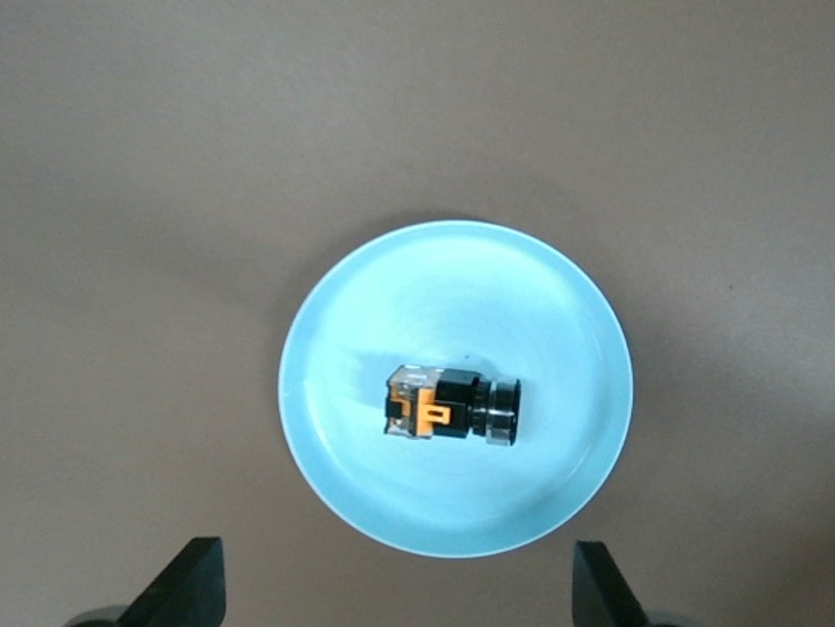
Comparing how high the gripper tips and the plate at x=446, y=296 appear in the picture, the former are lower.
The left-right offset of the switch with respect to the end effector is 17 millimetres right.
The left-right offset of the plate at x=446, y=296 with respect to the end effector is 16 millimetres right.
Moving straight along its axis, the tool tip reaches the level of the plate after 158 millimetres.
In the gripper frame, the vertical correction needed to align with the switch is 21 millimetres up.
